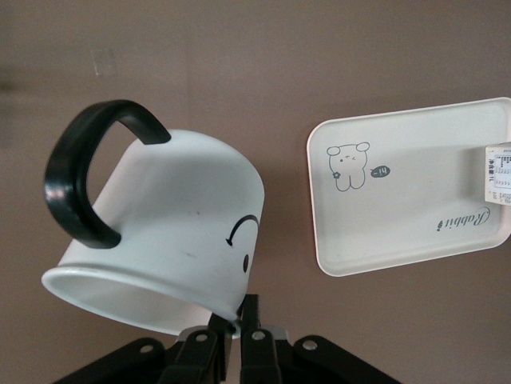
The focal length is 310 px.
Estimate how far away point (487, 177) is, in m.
0.365
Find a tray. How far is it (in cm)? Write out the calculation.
Position in the image: (402, 202)
Opposite edges: (404, 111), (424, 260)
Size in pixels = sqrt((424 - 404)**2 + (260 - 111)**2) = 150 px
True size ~ 22.0 cm
Distance from the camera = focal length * true size / size in pixels = 310 * 22.0 / 150 = 45.5 cm
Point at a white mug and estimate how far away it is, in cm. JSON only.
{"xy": [164, 260], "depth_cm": 11.3}
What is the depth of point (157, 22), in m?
0.351
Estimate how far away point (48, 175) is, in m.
0.090
